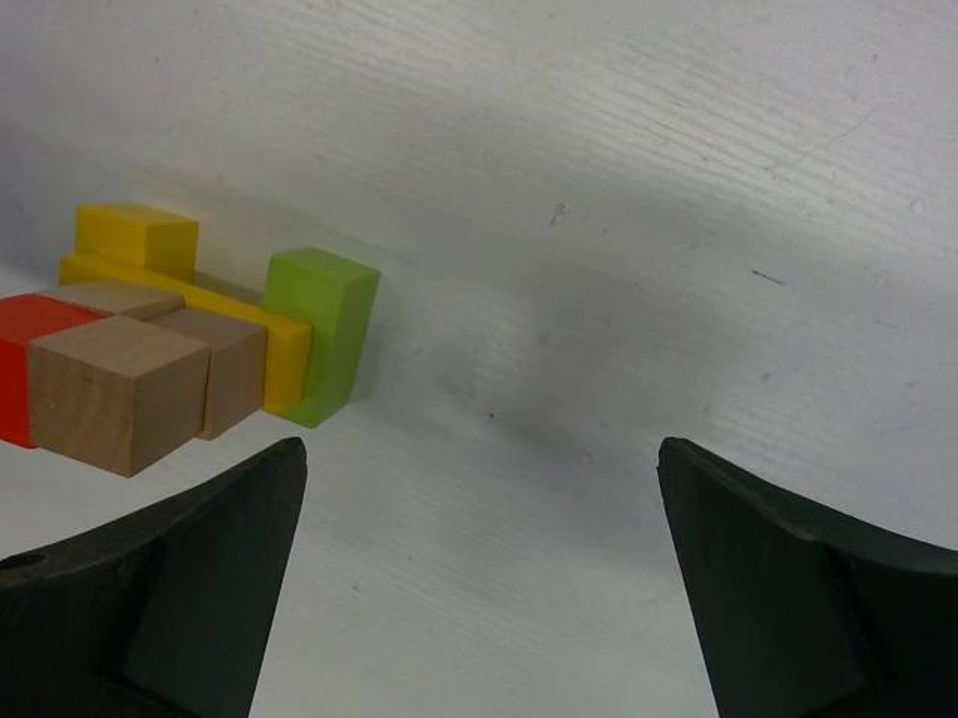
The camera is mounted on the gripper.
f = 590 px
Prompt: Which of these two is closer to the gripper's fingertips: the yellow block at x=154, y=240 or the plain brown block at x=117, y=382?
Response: plain brown block

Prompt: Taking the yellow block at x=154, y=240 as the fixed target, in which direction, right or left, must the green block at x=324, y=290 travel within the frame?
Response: left

